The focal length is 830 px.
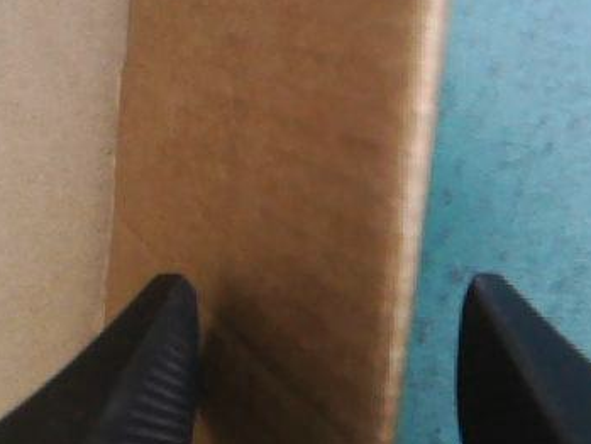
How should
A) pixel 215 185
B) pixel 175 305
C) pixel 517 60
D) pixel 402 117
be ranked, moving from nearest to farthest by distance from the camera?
pixel 402 117 < pixel 175 305 < pixel 215 185 < pixel 517 60

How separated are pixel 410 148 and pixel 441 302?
0.368 feet

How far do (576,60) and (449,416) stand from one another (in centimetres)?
8.7

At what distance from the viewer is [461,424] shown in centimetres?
12.1

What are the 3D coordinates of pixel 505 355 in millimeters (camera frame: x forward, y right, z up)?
(97, 24, -15)

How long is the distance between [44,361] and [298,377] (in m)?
0.111

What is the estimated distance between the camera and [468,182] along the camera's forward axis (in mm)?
189

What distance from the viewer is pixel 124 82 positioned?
18.3cm

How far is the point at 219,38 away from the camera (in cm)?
12.9

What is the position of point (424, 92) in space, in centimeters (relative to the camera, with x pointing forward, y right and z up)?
(8.6, 1.3, 1.3)

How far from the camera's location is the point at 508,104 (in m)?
0.185

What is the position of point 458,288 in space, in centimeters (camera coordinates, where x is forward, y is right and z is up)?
(19.4, 3.7, -1.5)

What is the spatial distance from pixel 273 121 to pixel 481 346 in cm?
4.0

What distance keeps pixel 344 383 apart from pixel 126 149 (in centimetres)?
9.8

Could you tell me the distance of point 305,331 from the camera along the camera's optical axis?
0.350 ft

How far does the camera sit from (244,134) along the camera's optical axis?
0.122 m

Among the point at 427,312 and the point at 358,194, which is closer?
the point at 358,194

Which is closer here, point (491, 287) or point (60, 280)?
point (491, 287)

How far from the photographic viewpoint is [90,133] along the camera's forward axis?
18.9cm

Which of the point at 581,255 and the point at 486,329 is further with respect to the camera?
the point at 581,255

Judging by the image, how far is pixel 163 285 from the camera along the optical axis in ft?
0.378

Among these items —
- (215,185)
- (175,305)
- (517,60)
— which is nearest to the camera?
(175,305)
